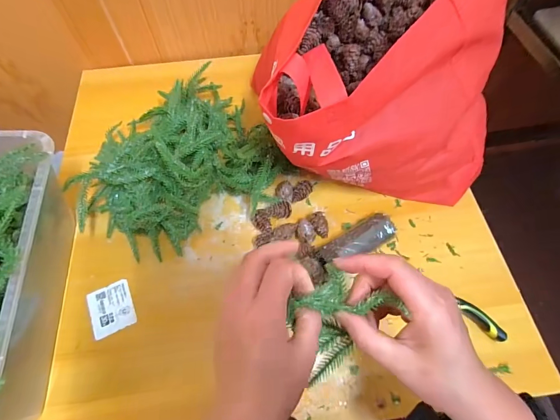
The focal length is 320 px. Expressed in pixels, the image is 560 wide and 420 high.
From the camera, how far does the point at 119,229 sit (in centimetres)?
44.2

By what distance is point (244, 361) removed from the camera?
0.200 metres

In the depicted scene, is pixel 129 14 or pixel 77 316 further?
pixel 129 14

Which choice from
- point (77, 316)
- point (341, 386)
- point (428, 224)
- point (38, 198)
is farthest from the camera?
point (428, 224)

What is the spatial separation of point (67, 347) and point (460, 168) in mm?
530

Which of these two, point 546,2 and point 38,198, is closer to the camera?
point 38,198

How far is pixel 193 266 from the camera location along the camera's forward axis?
417mm

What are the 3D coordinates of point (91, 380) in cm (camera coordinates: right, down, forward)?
(-21.0, 19.0, 36.2)

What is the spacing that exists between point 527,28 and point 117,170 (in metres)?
0.748

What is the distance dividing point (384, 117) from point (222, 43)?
0.402 meters

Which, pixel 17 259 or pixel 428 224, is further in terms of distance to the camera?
pixel 428 224

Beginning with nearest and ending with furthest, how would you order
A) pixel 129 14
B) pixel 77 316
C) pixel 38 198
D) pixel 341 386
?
pixel 38 198 < pixel 341 386 < pixel 77 316 < pixel 129 14

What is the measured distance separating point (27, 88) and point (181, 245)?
1.607ft

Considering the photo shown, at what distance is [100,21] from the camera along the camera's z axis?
543 millimetres

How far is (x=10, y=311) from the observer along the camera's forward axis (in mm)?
261

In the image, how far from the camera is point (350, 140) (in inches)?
13.72

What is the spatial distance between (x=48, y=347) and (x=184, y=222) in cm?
20.3

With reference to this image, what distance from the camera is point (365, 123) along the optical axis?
337 millimetres

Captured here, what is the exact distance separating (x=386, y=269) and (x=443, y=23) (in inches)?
9.82

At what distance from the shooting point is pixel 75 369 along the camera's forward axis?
1.195 feet

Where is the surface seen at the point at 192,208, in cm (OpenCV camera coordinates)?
(-11.1, -0.1, 41.4)

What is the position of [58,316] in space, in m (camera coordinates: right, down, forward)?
(-0.264, 0.127, 0.387)

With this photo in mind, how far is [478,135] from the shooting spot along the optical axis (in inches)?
16.47
